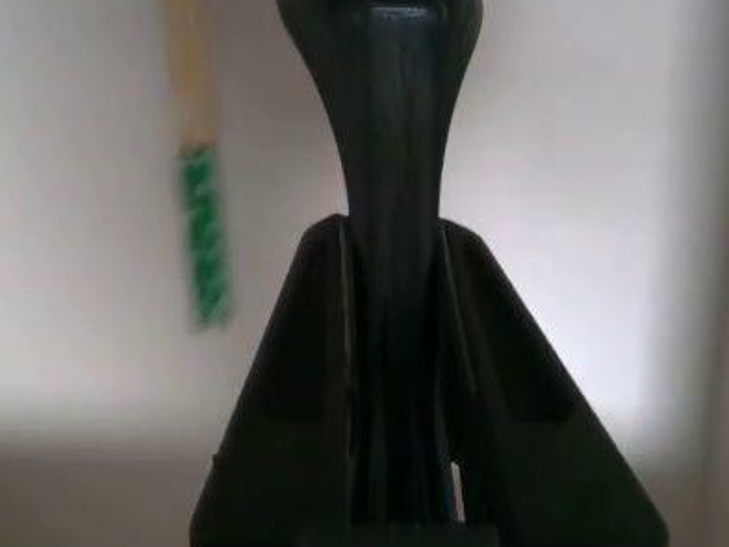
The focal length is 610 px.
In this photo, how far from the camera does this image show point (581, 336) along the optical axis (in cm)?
20.7

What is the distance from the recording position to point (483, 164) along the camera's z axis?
0.636ft

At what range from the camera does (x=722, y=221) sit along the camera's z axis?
194 mm

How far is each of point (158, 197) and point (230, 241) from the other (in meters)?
0.029

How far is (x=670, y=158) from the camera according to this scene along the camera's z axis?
0.623ft

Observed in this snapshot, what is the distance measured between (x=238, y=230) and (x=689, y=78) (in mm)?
151

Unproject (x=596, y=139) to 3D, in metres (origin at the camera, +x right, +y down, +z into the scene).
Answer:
(0.072, -0.042, 0.190)

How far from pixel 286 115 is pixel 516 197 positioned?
7.9 centimetres

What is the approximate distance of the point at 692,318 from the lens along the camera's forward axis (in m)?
0.205

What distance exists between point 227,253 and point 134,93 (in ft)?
0.199

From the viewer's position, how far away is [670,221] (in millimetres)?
195

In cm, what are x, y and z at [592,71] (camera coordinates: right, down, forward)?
(7.0, -6.2, 18.5)

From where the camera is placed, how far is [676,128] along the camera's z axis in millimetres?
188

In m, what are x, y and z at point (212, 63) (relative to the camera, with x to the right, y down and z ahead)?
(-0.049, -0.067, 0.190)

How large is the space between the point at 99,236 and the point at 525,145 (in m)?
0.146

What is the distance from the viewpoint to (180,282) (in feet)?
0.691

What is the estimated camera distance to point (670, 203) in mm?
193

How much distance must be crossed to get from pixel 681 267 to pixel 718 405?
5.1cm
